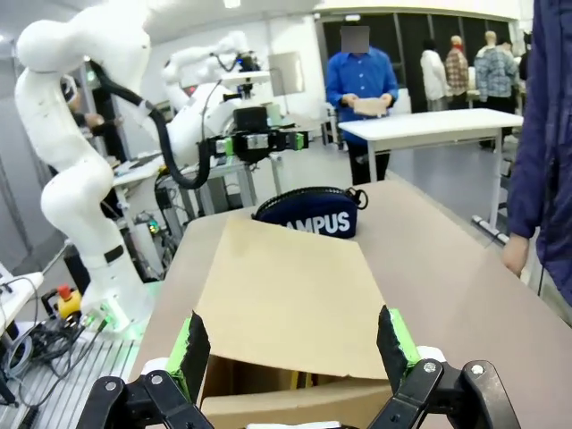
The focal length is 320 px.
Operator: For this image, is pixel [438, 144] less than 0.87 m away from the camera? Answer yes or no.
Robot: No.
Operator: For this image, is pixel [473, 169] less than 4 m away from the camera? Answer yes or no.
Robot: Yes.
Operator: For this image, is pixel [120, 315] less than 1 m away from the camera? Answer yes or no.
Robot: Yes.
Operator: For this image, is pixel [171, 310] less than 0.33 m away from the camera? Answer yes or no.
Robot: No.
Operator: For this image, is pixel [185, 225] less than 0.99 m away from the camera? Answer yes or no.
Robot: No.
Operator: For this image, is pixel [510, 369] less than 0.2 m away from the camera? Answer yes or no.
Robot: No.
